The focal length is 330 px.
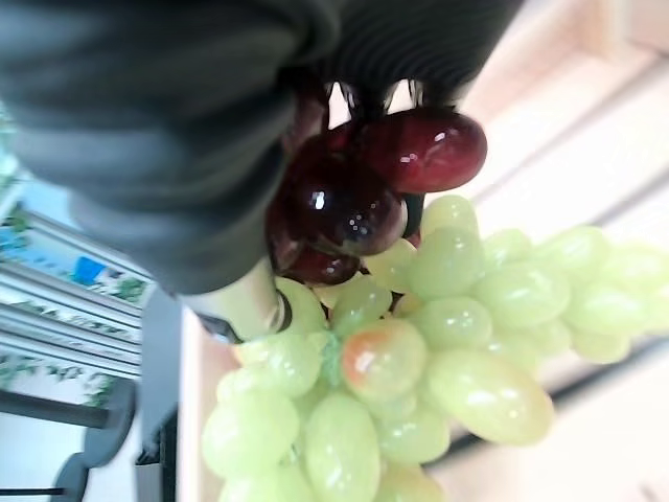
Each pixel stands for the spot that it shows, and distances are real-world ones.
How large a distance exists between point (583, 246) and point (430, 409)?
0.10 m

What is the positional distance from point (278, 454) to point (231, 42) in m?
0.10

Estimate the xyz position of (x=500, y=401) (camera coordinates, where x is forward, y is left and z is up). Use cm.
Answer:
(10.4, -5.7, -4.2)

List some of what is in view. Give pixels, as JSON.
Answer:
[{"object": "green grapes", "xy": [418, 357]}, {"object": "red grapes", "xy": [355, 188]}]

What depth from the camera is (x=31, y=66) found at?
38 mm

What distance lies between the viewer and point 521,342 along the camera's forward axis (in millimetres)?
134

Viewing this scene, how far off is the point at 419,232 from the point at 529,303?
50 mm

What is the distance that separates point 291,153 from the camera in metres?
0.09

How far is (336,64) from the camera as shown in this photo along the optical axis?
0.07 meters

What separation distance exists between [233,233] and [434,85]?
0.06 m

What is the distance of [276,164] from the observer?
0.06m

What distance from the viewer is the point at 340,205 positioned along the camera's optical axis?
8.4 centimetres

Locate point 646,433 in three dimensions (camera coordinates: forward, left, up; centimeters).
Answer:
(18.9, -19.1, -9.7)

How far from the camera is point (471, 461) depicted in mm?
239

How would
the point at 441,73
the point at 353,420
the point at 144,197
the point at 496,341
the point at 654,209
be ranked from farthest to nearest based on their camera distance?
the point at 654,209
the point at 496,341
the point at 353,420
the point at 441,73
the point at 144,197

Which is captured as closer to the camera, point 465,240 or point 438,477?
point 465,240

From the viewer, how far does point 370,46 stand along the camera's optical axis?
0.07 metres

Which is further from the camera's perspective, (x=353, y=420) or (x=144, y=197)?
(x=353, y=420)
